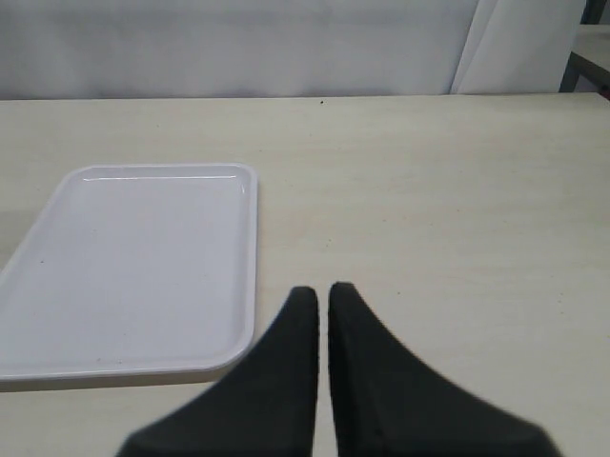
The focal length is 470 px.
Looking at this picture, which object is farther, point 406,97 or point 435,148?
point 406,97

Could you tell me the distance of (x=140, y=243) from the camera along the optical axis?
41.8cm

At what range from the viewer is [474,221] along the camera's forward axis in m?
0.457

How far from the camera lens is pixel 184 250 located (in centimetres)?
41.1

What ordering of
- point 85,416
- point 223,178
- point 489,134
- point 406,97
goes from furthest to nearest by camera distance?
point 406,97 → point 489,134 → point 223,178 → point 85,416

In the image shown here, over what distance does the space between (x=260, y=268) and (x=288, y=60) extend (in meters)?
0.389

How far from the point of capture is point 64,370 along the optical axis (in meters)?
0.307

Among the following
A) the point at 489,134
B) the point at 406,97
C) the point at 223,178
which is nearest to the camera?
the point at 223,178

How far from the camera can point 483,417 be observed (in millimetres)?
59

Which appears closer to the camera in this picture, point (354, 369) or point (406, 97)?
point (354, 369)

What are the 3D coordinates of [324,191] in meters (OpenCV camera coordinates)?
(0.022, -0.018, 0.492)

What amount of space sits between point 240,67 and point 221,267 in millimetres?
383

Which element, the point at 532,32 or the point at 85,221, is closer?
the point at 85,221

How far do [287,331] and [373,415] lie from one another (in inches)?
1.26

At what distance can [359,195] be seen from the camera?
0.489 meters

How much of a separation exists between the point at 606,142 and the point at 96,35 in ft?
2.257

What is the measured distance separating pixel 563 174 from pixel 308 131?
0.303 meters

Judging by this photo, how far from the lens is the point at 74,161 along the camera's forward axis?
1.740 feet

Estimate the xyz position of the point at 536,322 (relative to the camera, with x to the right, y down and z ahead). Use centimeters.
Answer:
(17.4, 8.5, 35.6)

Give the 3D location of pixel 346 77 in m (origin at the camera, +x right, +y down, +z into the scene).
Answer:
(0.063, -0.195, 0.699)

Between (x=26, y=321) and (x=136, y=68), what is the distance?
43.9 cm

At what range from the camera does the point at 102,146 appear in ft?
1.841

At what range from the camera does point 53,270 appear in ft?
1.270
